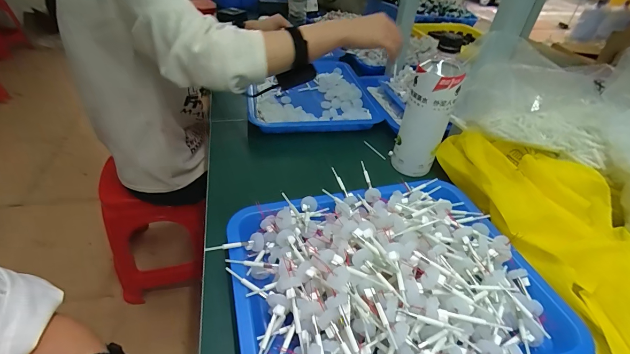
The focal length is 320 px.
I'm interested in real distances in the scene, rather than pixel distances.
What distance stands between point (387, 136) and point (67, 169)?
1.756m

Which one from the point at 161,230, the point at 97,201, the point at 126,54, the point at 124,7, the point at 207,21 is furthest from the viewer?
the point at 97,201

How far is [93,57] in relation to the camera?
0.645 m

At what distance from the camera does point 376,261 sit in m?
0.316

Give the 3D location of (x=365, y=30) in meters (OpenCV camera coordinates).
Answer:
(0.081, -0.239, 0.522)

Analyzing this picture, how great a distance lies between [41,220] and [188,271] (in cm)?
87.5

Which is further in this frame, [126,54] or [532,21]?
[532,21]

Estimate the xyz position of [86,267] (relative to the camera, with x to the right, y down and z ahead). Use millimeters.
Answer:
(-938, 373, 1318)

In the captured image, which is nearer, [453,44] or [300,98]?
[453,44]

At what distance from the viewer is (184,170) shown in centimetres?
80.1

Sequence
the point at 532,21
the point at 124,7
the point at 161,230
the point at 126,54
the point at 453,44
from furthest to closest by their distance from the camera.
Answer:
the point at 161,230 → the point at 532,21 → the point at 126,54 → the point at 124,7 → the point at 453,44

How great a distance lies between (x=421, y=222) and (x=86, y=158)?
183.3 cm

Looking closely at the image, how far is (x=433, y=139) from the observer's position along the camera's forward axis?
1.607ft

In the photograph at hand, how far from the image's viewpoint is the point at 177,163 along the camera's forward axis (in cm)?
79.3

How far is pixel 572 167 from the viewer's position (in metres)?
0.420

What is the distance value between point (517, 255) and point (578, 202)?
0.116 metres

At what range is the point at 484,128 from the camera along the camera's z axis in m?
0.487

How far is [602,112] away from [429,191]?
0.255 m

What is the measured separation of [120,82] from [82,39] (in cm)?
9.7

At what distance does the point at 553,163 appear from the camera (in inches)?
16.92

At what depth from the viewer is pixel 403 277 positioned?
0.294 metres

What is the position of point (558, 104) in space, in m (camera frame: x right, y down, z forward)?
(0.349, -0.105, 0.460)

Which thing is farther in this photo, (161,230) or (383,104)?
(161,230)
